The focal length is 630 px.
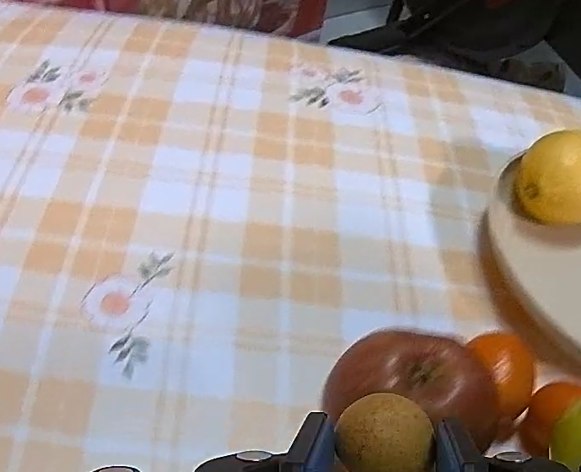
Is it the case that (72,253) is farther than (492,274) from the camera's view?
No

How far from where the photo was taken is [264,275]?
0.998 feet

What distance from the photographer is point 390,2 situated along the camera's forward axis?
1675 millimetres

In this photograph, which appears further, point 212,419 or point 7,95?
point 7,95

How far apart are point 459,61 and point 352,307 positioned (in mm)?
1341

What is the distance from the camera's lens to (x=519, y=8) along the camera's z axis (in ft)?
4.178

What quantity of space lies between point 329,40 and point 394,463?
147.4 cm

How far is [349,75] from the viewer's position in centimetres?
45.6

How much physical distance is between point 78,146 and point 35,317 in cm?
12.2

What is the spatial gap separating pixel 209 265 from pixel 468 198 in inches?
6.55

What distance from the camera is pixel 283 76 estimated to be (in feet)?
1.435

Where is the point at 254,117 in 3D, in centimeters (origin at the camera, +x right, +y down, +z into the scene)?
(-2.4, -7.5, 39.4)

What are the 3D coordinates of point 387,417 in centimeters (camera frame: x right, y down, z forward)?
(2.3, 4.5, 14.9)

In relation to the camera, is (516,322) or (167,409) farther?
(516,322)

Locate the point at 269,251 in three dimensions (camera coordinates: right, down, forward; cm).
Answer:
(-1.1, 0.8, 31.5)

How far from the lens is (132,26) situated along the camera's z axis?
0.462m

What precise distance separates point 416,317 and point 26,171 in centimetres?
22.4

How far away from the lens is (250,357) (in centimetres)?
26.9

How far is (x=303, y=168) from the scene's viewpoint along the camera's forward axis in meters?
0.366

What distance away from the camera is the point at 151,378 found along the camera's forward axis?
25.4 centimetres

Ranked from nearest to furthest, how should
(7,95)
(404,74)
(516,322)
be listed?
(516,322) < (7,95) < (404,74)

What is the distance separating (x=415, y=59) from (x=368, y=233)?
1.309m

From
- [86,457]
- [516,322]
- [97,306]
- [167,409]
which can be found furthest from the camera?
[516,322]
